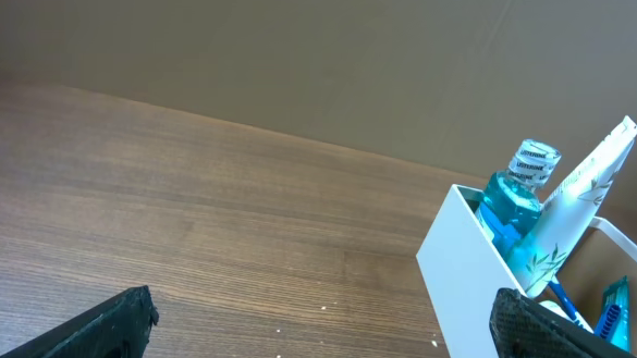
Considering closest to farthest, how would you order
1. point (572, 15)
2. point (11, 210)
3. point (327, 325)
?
point (327, 325) → point (11, 210) → point (572, 15)

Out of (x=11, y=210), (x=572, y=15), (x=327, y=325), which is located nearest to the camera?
(x=327, y=325)

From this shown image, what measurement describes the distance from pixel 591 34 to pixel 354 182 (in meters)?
0.437

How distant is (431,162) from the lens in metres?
0.657

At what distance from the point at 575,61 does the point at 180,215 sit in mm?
636

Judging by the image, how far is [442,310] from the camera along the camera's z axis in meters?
0.334

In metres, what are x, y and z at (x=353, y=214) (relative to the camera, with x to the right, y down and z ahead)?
(0.045, 0.046, 0.458)

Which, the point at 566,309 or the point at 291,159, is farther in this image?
the point at 291,159

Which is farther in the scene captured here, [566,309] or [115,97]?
[115,97]

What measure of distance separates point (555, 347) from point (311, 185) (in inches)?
16.97

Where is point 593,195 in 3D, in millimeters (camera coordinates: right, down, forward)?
(227, 13, 285)

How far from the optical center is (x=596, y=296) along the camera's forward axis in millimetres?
370

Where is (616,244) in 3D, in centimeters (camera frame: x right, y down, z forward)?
(31.0, 6.8, 35.9)

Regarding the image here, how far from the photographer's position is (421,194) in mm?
554

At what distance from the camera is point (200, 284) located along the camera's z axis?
1.016 ft

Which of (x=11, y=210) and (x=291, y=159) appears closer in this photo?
(x=11, y=210)

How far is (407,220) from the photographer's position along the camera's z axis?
479 millimetres

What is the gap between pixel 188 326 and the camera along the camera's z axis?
0.272 m

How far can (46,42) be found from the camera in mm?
546

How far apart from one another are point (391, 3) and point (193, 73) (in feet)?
1.069

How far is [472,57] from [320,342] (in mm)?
490

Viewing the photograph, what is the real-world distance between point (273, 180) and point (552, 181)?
1.815 feet

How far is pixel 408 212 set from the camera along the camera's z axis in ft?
1.628
